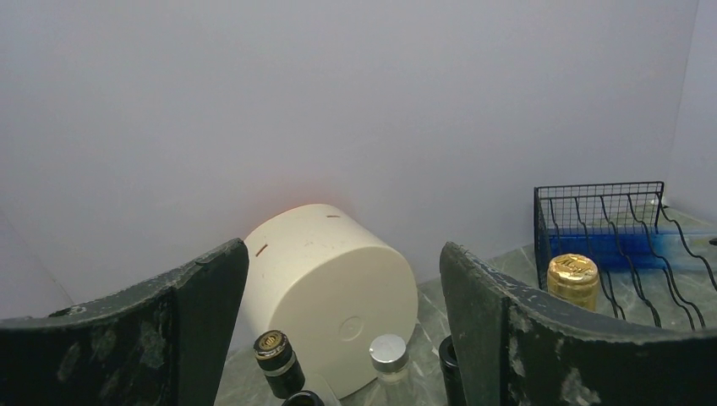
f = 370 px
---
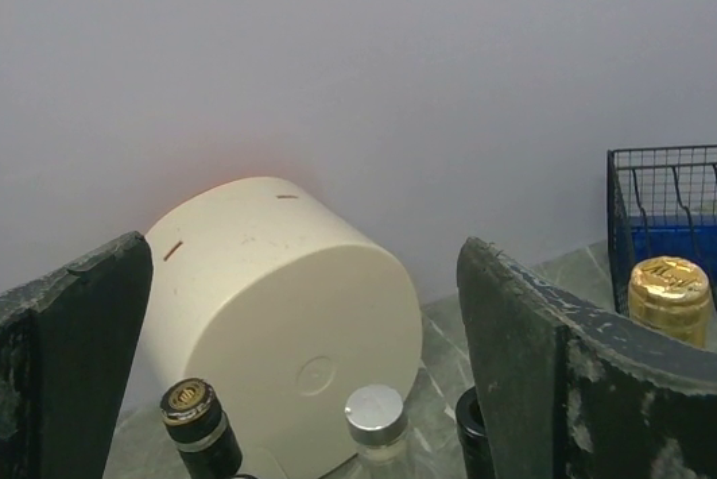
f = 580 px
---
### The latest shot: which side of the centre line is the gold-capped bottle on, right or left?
right

